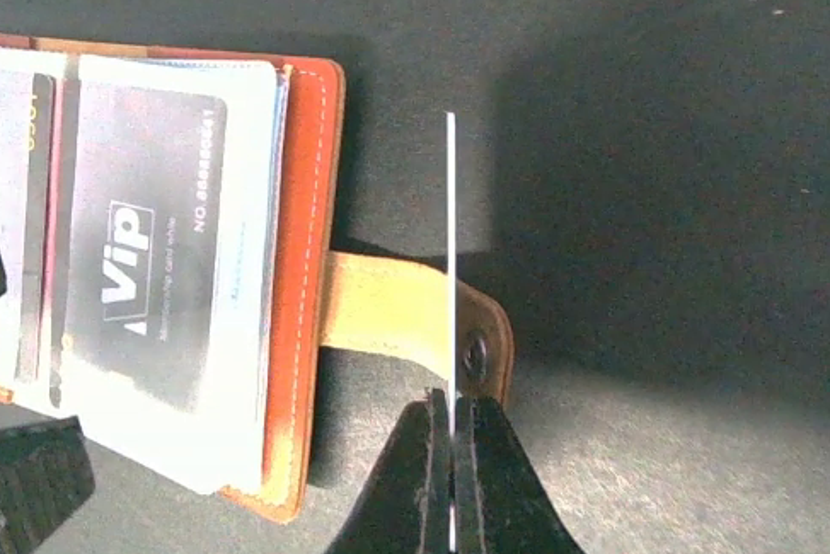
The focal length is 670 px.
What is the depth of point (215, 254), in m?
0.149
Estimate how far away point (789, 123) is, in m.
0.118
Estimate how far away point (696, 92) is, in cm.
12.4
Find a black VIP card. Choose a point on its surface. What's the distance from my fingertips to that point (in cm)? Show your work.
Where the fingertips would meet: at (450, 435), depth: about 9.6 cm
Black VIP card: at (149, 159), depth: about 15.7 cm
Ahead = object depth - fingertip depth = 15.7 - 9.6 = 6.1 cm
Right of the fingertips: about -7.0 cm
Down from the fingertips: about -4.4 cm
Total distance = sqrt(ahead^2 + right^2 + down^2) = sqrt(6.1^2 + (-7.0)^2 + (-4.4)^2) = 10.3 cm
